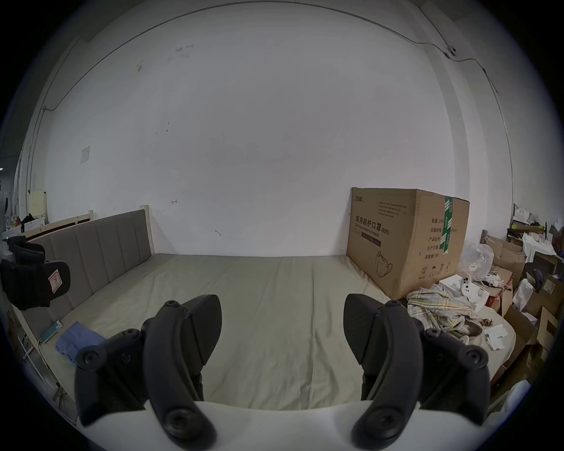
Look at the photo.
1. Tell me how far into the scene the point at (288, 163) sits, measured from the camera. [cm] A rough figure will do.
I'd estimate 102cm.
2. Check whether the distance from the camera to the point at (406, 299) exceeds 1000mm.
nope
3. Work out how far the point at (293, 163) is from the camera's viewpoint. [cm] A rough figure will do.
The camera is 102cm from the point at (293, 163).
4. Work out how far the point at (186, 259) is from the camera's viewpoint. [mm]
Approximately 1022mm.
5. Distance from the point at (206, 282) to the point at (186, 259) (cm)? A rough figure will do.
It's about 39cm.
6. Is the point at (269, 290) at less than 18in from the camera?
nope
